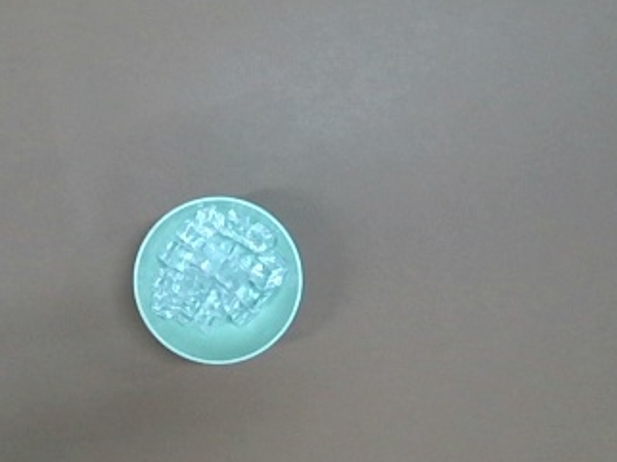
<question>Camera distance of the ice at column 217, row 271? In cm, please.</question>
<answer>61.2 centimeters</answer>
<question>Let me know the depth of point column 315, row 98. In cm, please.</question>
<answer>63.6 centimeters</answer>
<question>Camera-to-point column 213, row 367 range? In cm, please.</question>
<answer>64.5 centimeters</answer>
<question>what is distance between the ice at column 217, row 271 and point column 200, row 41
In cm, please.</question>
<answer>19.5 centimeters</answer>
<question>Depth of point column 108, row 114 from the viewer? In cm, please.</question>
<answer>62.0 centimeters</answer>
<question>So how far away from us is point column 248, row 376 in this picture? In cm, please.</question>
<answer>64.8 centimeters</answer>
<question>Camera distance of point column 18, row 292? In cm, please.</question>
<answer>62.4 centimeters</answer>
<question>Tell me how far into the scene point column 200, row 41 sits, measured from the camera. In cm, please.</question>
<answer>62.3 centimeters</answer>
